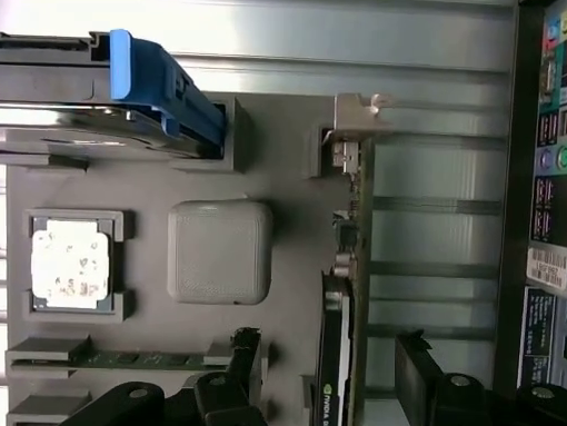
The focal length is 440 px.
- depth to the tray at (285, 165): 0.26 m
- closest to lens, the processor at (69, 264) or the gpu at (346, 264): The gpu
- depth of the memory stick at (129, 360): 0.25 m
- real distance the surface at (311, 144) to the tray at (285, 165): 0.04 m
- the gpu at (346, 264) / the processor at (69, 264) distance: 0.16 m
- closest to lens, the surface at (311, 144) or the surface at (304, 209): The surface at (311, 144)
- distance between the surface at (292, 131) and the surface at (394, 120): 0.06 m
